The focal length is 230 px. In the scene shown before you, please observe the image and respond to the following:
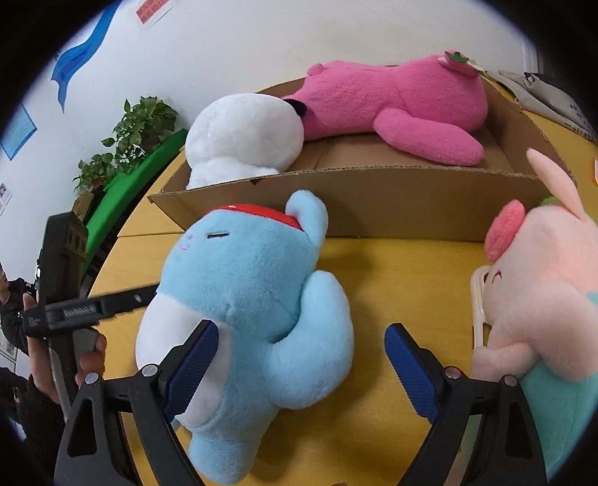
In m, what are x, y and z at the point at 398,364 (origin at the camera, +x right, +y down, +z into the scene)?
(0.044, 0.047, 0.089)

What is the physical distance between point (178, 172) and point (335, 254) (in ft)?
0.784

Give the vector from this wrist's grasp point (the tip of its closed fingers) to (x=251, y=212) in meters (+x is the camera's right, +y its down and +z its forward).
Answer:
(-0.035, -0.069, 0.025)

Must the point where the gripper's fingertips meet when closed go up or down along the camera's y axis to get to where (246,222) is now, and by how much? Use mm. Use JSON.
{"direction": "up", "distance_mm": 60}

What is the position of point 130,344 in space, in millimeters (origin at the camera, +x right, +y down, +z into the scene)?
(-243, 122, 247)

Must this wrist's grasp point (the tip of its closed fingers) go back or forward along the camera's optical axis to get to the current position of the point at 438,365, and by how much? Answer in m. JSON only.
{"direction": "back", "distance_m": 0.059}

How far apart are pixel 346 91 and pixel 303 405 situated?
34.8cm

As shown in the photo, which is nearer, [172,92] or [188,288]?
[188,288]

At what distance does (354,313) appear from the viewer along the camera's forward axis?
0.576ft

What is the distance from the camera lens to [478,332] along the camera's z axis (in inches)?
4.78

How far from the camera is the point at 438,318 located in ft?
0.487

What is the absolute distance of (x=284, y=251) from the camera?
0.464 feet

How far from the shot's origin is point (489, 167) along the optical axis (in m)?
0.195

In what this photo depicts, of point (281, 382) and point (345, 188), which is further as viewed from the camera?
point (345, 188)

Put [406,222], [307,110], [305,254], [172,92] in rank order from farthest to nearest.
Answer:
[172,92] → [307,110] → [406,222] → [305,254]

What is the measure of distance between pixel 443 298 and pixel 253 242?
0.485 ft

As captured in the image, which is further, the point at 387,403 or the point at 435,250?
the point at 435,250

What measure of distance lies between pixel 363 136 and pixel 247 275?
0.291 m

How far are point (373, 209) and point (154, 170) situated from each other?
1.142 metres

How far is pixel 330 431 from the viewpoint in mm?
129

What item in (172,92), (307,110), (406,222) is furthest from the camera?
(172,92)

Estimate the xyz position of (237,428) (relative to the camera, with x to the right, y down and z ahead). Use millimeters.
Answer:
(-35, 94, 100)

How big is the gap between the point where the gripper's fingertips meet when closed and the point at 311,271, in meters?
0.037

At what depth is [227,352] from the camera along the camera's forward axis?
0.366 ft

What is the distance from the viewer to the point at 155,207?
45.1cm

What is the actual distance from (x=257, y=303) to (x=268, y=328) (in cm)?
1.6

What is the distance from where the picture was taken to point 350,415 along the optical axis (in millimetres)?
132
